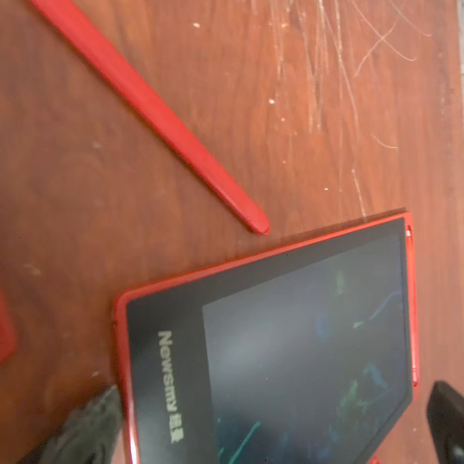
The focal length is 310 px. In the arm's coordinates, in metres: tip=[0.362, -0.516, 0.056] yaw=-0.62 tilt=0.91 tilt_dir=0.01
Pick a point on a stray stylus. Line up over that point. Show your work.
Stray stylus: pixel (127, 83)
Spot straight below the gripper: (218, 361)
Gap right in the image ≈ -0.033 m
Gap up in the image ≈ 0.087 m
Image right, in the arm's axes = (cos(yaw), sin(yaw)) = (cos(-0.62), sin(-0.62)) = (0.814, -0.581)
Image up, in the arm's axes = (-sin(yaw), cos(yaw)) = (0.581, 0.814)
Move = gap right × image right + gap up × image up = -0.033 × (0.814, -0.581) + 0.087 × (0.581, 0.814) = (0.024, 0.090) m
New position = tip + move = (0.362, -0.516) + (0.024, 0.090) = (0.386, -0.426) m
Length of the move = √(0.024² + 0.090²) = 0.093 m
Lined up to begin with (within 0.02 m)? 0.093 ≥ 0.02, so no
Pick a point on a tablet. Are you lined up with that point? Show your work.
Tablet: pixel (272, 353)
Spot straight below the gripper: (218, 361)
Gap right in the image ≈ 0.028 m
Gap up in the image ≈ -0.005 m (measured in the arm's xy plane; from this camera angle, the point appears above the landing spot)
Image right, in the arm's axes = (cos(yaw), sin(yaw)) = (cos(-0.62), sin(-0.62)) = (0.814, -0.581)
Image up, in the arm's axes = (-sin(yaw), cos(yaw)) = (0.581, 0.814)
Move = gap right × image right + gap up × image up = 0.028 × (0.814, -0.581) + (-0.005) × (0.581, 0.814) = (0.020, -0.020) m
New position = tip + move = (0.362, -0.516) + (0.020, -0.020) = (0.382, -0.536) m
Length of the move = √(0.020² + (-0.020)²) = 0.028 m
Lined up (within 0.02 m)? 0.028 ≥ 0.02, so no
